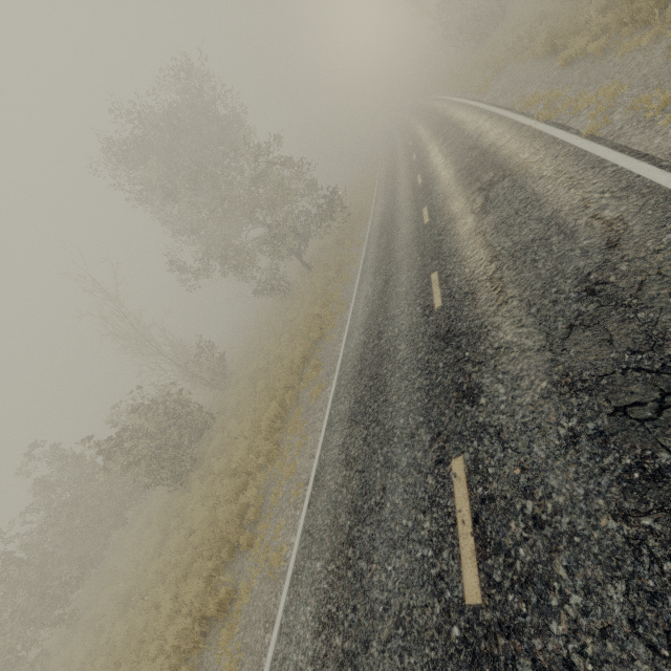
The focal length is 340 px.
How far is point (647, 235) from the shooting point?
13.6 feet

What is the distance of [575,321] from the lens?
13.6ft

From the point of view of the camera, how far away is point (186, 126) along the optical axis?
1708 centimetres

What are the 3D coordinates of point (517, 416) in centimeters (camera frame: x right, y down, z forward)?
(214, 96, 396)

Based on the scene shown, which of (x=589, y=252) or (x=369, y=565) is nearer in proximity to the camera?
(x=369, y=565)

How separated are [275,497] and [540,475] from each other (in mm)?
6311

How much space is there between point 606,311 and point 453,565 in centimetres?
332

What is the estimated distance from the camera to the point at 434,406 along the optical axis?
520cm

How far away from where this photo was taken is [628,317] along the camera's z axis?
368 cm

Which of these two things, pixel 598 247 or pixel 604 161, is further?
pixel 604 161

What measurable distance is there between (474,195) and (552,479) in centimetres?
800

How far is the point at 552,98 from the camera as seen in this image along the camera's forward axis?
940cm

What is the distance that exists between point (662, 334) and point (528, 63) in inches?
630

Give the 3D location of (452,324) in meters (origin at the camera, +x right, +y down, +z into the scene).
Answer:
(2.15, -0.20, 6.16)

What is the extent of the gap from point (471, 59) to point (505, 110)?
2087 cm

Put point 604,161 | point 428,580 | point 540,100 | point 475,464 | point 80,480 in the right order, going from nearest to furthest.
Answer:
point 428,580 < point 475,464 < point 604,161 < point 540,100 < point 80,480

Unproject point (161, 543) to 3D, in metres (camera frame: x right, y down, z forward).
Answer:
(-6.86, 8.22, 13.26)

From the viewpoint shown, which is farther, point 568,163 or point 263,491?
point 263,491

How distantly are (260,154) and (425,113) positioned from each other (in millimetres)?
17927

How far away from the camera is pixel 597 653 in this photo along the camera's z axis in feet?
7.67

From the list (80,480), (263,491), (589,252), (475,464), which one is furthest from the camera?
(80,480)

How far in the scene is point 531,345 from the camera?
4445 mm

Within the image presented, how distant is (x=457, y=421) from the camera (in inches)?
182
